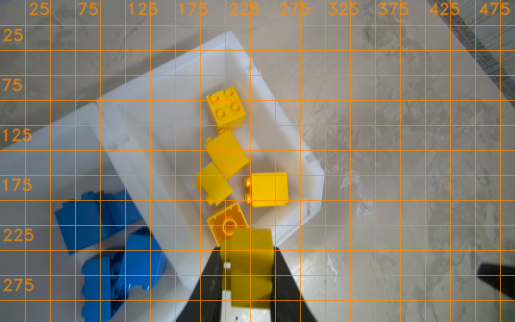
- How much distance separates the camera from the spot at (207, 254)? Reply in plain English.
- Roughly 13.3cm.
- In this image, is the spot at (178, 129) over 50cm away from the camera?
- No
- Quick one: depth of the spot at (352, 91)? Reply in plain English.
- Approximately 25.9cm.
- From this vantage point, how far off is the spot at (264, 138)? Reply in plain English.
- Roughly 19.8cm from the viewpoint.
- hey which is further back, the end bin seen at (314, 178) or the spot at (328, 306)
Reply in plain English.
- It's the spot at (328, 306).
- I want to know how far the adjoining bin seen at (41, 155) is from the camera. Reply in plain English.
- Roughly 13.2cm from the viewpoint.
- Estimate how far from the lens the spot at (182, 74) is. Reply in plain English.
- Somewhere near 15.1cm.
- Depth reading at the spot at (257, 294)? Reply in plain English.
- 8.2cm or so.
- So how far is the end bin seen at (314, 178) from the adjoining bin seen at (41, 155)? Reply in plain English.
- I get 20.7cm.
